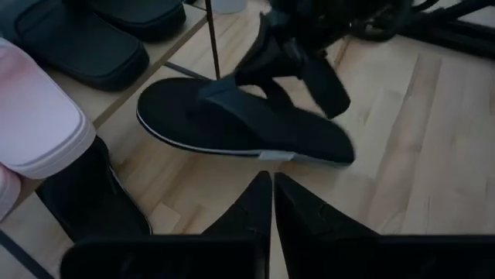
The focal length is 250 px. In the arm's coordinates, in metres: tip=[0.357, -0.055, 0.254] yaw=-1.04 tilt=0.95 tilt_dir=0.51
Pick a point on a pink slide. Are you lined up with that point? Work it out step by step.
Pink slide: at (47, 130)
Where the gripper would land if it went straight down: (253, 269)
Offset right in the picture ≈ -0.194 m
Offset up in the picture ≈ 0.091 m
Picture right, in the arm's axes = (cos(yaw), sin(yaw)) = (cos(-1.04), sin(-1.04)) = (0.506, -0.862)
Picture up, in the arm's axes = (-sin(yaw), cos(yaw)) = (0.862, 0.506)
Move = offset right · picture right + offset up · picture up = -0.194 · (0.506, -0.862) + 0.091 · (0.862, 0.506) = (-0.020, 0.213) m
New position = tip + move = (0.357, -0.055) + (-0.020, 0.213) = (0.337, 0.158) m
Length of the move = √((-0.020)² + 0.213²) = 0.214 m
Lined up (within 0.02 m)? 0.214 ≥ 0.02, so no
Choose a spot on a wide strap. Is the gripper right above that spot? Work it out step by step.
Wide strap: at (248, 108)
Where the gripper would land if it went straight down: (253, 269)
Offset right in the picture ≈ -0.009 m
Offset up in the picture ≈ 0.153 m
Picture right, in the arm's axes = (cos(yaw), sin(yaw)) = (cos(-1.04), sin(-1.04)) = (0.506, -0.862)
Picture up, in the arm's axes = (-sin(yaw), cos(yaw)) = (0.862, 0.506)
Move = offset right · picture right + offset up · picture up = -0.009 · (0.506, -0.862) + 0.153 · (0.862, 0.506) = (0.127, 0.085) m
New position = tip + move = (0.357, -0.055) + (0.127, 0.085) = (0.484, 0.030) m
Length of the move = √(0.127² + 0.085²) = 0.153 m
Lined up (within 0.02 m)? 0.153 ≥ 0.02, so no
